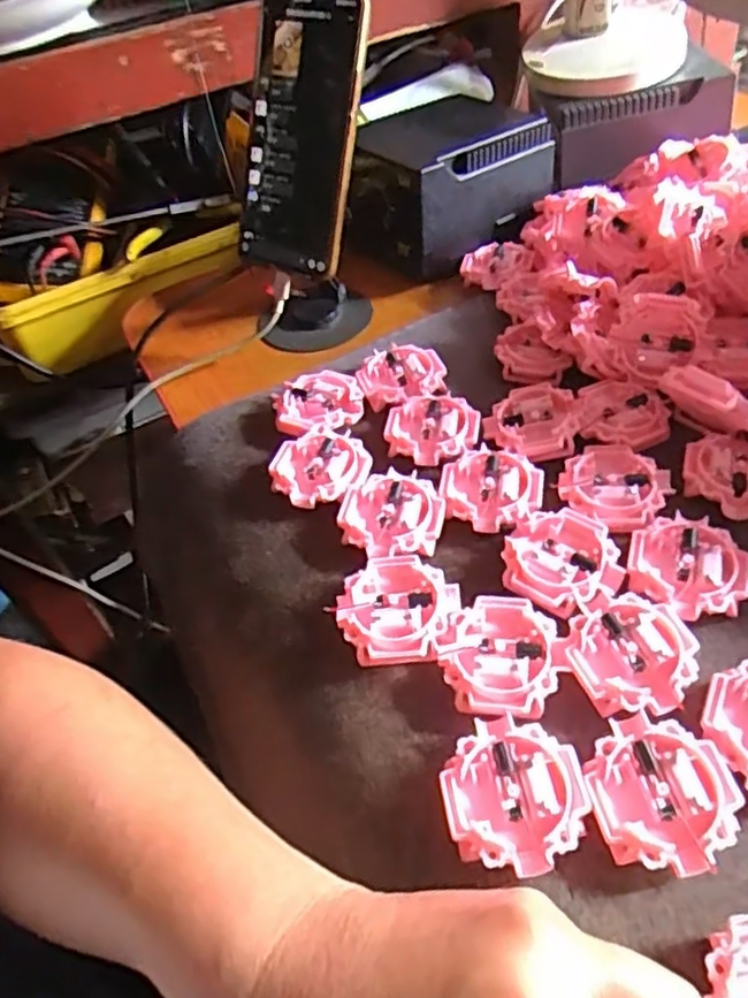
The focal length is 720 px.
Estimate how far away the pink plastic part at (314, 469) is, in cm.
40.2
